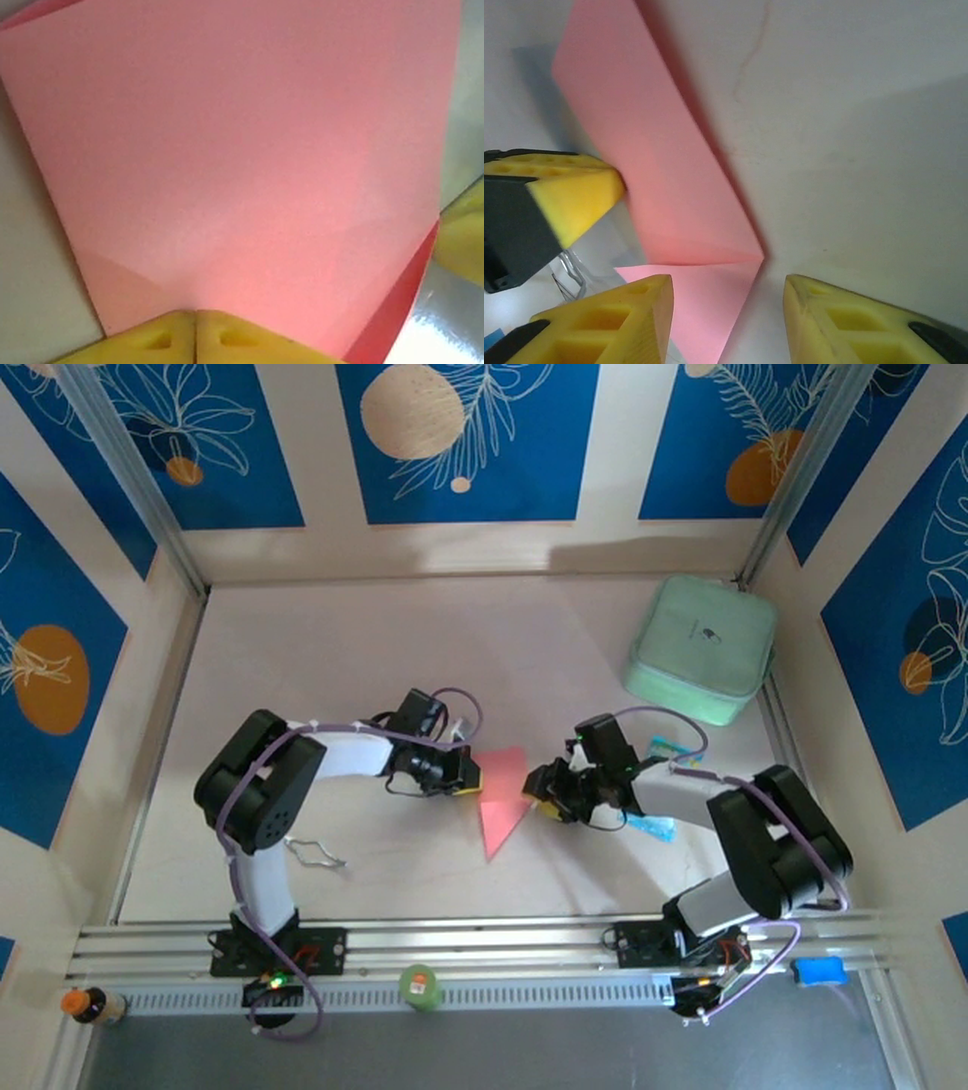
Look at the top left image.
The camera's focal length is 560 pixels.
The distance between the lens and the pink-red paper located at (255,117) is four inches.
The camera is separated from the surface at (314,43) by four inches.
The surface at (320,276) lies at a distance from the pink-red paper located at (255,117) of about two inches.
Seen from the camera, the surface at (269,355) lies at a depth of three inches.
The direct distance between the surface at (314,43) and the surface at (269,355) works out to two inches.
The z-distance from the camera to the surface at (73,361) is three inches.
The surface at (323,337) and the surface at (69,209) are three inches apart.
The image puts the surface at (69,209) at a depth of three inches.
